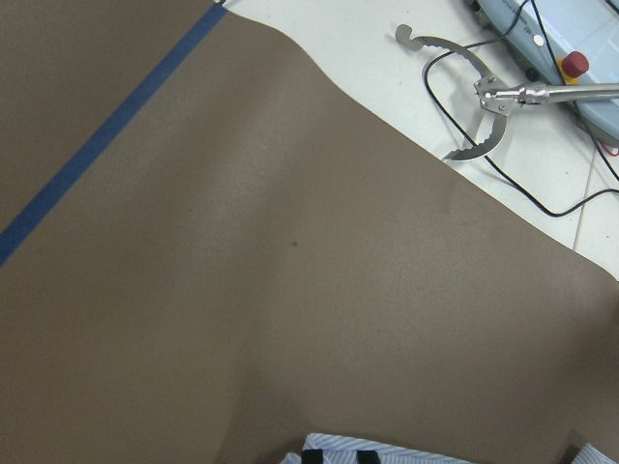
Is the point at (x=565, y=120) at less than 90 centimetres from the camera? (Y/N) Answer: Y
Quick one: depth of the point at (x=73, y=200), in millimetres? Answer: 230 millimetres
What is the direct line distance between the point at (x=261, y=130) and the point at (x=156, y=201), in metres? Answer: 0.081 metres
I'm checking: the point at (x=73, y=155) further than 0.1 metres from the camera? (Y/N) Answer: Y
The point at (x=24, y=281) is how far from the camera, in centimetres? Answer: 21.1 centimetres
